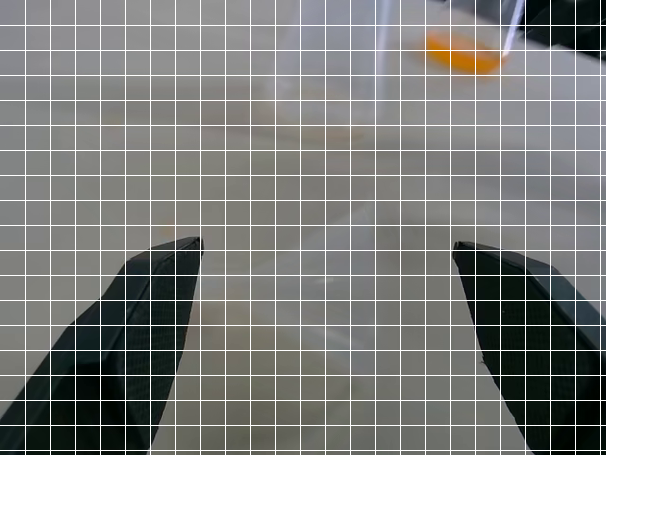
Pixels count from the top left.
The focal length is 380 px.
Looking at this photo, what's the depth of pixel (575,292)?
around 6.7 centimeters

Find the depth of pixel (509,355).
around 7.5 centimeters

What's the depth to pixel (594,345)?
around 5.7 centimeters

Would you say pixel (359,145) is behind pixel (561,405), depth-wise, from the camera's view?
yep

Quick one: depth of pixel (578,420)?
around 5.9 centimeters

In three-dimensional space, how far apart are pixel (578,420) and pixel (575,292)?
around 2.1 centimeters

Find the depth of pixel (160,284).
around 7.1 centimeters

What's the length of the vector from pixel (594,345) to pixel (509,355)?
around 2.0 centimeters

